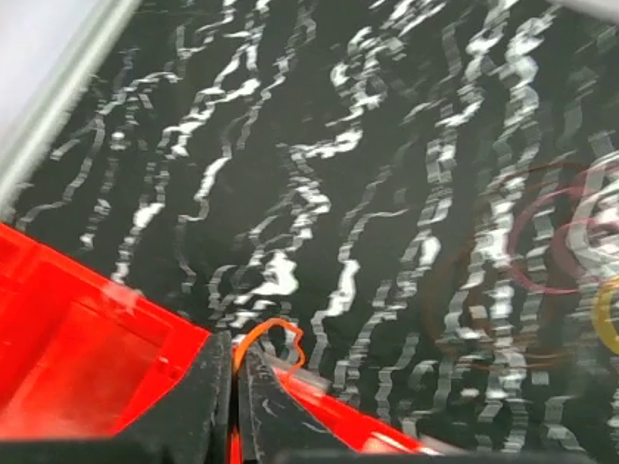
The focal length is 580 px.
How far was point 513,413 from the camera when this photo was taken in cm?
44.6

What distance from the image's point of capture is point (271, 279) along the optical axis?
469 millimetres

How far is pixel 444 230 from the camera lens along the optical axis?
510mm

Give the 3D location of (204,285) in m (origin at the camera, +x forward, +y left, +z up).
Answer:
(0.459, 0.086, -0.043)

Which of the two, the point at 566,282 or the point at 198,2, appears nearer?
the point at 566,282

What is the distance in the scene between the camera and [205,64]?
1.835 ft

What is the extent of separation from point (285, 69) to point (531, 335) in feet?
1.068

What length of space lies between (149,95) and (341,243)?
227 millimetres

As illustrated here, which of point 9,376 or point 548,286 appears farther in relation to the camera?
point 548,286

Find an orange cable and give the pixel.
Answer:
[274,329]

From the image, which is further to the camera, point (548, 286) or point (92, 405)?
point (548, 286)

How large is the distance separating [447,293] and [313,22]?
305 millimetres

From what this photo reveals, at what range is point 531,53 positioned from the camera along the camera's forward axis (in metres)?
0.614

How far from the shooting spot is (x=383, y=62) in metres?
0.586

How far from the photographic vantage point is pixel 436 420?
436 mm

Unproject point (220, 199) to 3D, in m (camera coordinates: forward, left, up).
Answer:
(0.496, 0.078, 0.028)

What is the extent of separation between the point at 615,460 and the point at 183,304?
1.143 ft

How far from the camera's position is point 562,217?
53.1cm
